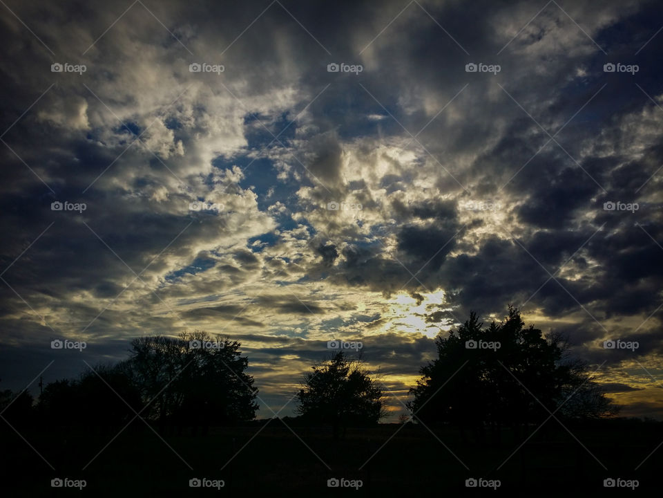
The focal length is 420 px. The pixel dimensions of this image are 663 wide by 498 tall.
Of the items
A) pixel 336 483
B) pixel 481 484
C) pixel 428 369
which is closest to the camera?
pixel 481 484

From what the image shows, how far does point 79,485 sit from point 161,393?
105 ft

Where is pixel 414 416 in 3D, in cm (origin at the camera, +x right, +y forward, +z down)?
(901, 4531, 1828)

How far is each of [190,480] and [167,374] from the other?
3245 cm

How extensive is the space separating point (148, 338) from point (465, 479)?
4879 cm

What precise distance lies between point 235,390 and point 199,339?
27.0ft

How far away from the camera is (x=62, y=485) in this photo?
2262 centimetres

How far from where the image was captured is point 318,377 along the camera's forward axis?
1938 inches

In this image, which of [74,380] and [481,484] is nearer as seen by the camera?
[481,484]

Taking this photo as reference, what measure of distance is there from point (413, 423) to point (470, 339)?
23.5m

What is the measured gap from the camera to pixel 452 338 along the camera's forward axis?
48.9m

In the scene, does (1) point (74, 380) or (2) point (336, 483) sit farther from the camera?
(1) point (74, 380)

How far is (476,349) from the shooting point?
43844mm

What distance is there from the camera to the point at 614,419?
4838 cm

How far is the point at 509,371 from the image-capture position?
3834 centimetres

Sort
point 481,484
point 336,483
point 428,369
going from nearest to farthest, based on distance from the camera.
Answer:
point 481,484 → point 336,483 → point 428,369

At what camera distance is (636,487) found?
2031 cm

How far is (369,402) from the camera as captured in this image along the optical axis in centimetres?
4831

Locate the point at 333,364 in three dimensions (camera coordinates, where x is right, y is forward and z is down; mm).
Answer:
(291, 50062, 13864)

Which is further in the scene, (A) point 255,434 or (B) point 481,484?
(A) point 255,434

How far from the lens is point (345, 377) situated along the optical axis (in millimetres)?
49094

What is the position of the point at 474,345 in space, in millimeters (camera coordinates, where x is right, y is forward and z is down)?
(15048, 43812, 10166)

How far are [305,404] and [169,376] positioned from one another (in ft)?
62.1
